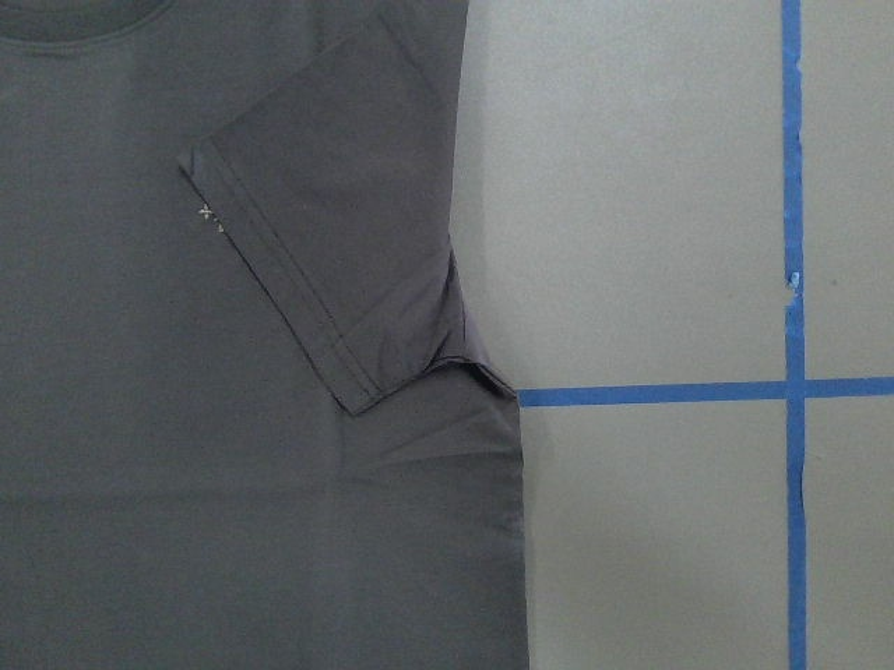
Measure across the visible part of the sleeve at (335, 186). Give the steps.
Real span ≈ 19.7 cm
Edge pixels: (319, 55), (363, 410)
Span in the image = √((363 − 319)² + (410 − 55)²) = 358 px
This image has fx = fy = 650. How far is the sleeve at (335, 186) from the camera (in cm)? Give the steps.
Depth = focal length × real span ÷ span in the image = 650 × 19.7 ÷ 358 = 35.8 cm
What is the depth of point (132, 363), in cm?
36.6
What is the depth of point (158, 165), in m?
0.361
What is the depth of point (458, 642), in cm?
36.5
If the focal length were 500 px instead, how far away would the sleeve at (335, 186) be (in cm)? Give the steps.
Depth = focal length × real span ÷ span in the image = 500 × 19.7 ÷ 358 = 27.5 cm
